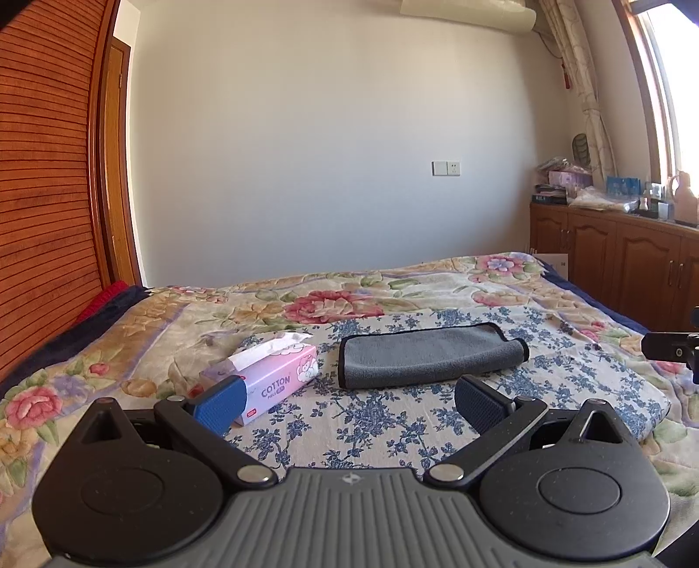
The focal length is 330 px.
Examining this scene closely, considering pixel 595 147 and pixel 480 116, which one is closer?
pixel 595 147

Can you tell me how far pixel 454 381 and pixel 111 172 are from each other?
196.9cm

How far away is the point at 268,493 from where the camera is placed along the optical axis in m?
0.054

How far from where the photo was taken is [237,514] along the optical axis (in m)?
0.047

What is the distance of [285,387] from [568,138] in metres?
2.305

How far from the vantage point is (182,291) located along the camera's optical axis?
38.80 inches

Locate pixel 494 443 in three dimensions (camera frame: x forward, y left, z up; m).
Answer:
(0.070, -0.035, -0.035)

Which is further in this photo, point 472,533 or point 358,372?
point 358,372

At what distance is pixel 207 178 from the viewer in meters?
1.624

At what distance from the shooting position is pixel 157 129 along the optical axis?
1.488 meters

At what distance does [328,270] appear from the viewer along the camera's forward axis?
184.5cm

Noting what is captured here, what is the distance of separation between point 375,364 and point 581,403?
0.312 metres

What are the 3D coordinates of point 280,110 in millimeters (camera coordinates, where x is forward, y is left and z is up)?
(1540, 398, 1058)

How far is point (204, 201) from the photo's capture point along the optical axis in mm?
1667

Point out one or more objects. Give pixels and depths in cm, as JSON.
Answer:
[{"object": "bed", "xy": [437, 441], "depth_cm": 32.5}]

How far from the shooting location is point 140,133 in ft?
4.842

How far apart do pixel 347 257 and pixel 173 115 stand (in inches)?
54.55

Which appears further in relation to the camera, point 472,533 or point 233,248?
point 233,248
